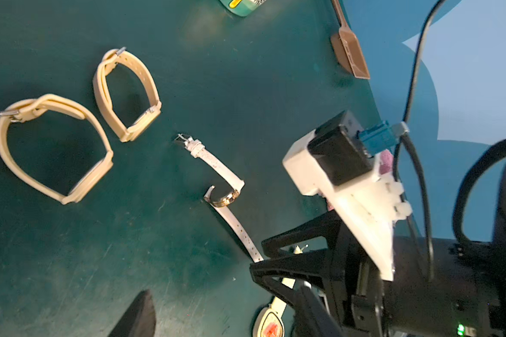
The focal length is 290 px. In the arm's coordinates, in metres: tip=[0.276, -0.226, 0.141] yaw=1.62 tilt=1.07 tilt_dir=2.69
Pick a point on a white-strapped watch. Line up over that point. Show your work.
White-strapped watch: at (117, 57)
Spot straight below the gripper: (91, 279)
Offset right in the image ≈ -0.013 m, after correcting for the viewing angle (in raw pixels, the point is right of the landing spot)
Offset up in the image ≈ 0.143 m
Image right, in the arm's axes = (cos(yaw), sin(yaw)) = (cos(1.62), sin(1.62)) = (-0.049, 0.999)
Image up, in the arm's axes = (-sin(yaw), cos(yaw)) = (-0.999, -0.049)
Move = offset right · image right + offset up · image up = -0.013 · (-0.049, 0.999) + 0.143 · (-0.999, -0.049) = (-0.142, -0.020) m
New position = tip + move = (0.276, -0.226) + (-0.142, -0.020) = (0.134, -0.246) m
Length of the move = √((-0.142)² + (-0.020)²) = 0.143 m
Already lined up (within 0.02 m)? 0.143 ≥ 0.02, so no
